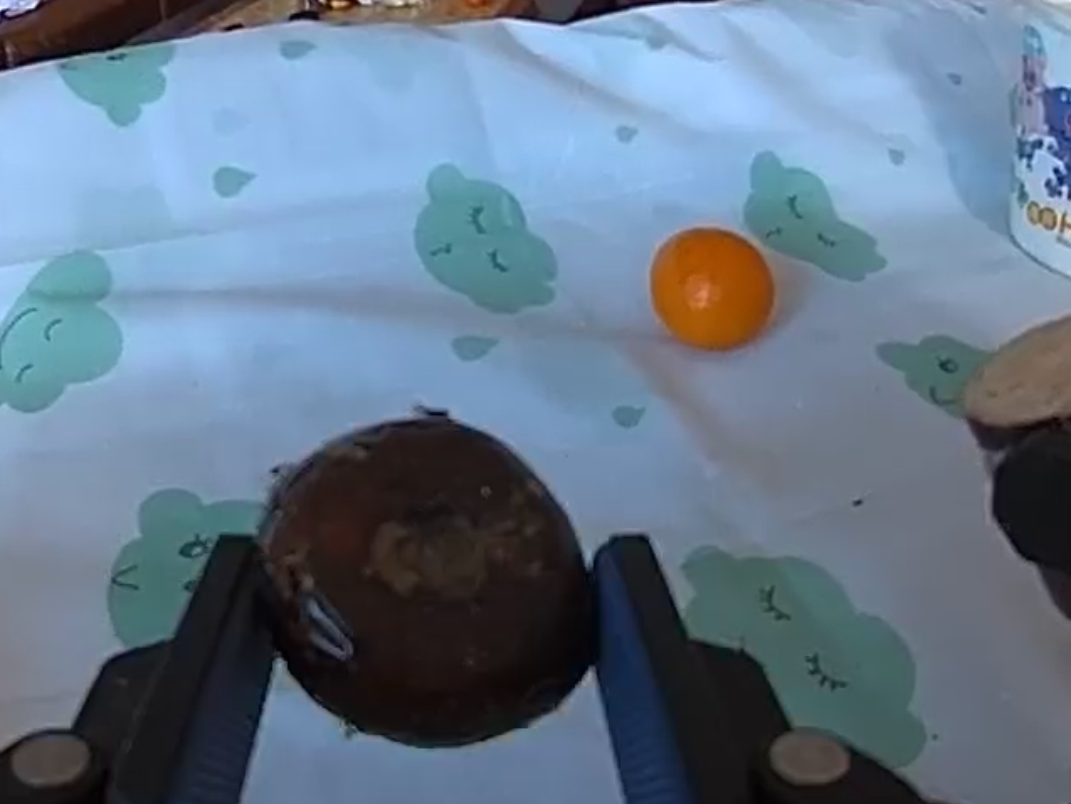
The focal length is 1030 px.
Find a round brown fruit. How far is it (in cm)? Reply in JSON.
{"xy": [417, 603], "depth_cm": 10.2}
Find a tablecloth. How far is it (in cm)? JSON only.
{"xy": [157, 229], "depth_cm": 33.6}
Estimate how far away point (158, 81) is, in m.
0.356
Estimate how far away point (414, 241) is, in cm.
34.7
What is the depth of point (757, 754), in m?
0.078
